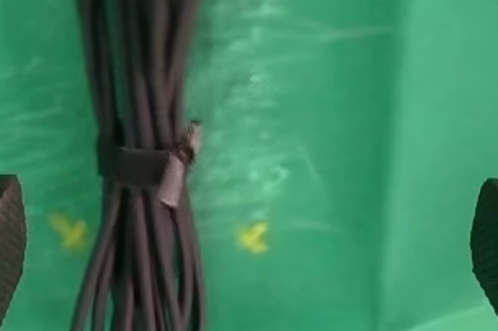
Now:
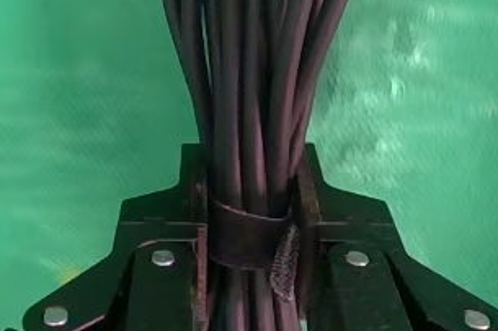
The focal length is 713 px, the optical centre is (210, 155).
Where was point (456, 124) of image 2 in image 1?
[306, 51]
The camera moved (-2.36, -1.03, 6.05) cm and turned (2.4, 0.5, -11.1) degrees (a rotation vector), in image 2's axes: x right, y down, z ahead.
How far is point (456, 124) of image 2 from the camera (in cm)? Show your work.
In image 1: (306, 51)
Lens distortion: small
Corrected for the turn = (306, 51) rotated by (-2.4, -0.5, 11.1) degrees = (315, 101)
Disparity in x = 315 - 456 = -141 px
Pixels from centre = 315 - 210 = 105 px
Depth = (focal length * move right - pixels from centre * move ahead) / disparity = (713 * (-2.36) - 105 * 6.05) / (-141) = (-1682.68 - 635.25) / (-141) = -2317.93 / (-141) = 16.4 cm
